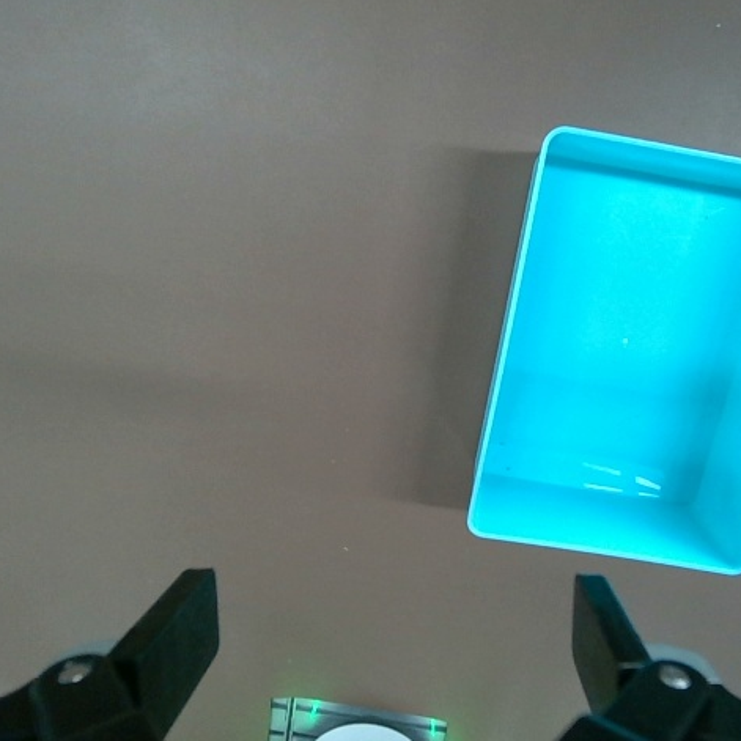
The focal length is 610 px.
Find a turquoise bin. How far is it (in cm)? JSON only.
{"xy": [683, 276], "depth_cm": 54.0}
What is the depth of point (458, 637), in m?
0.647
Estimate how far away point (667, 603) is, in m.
0.631
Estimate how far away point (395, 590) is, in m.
0.632
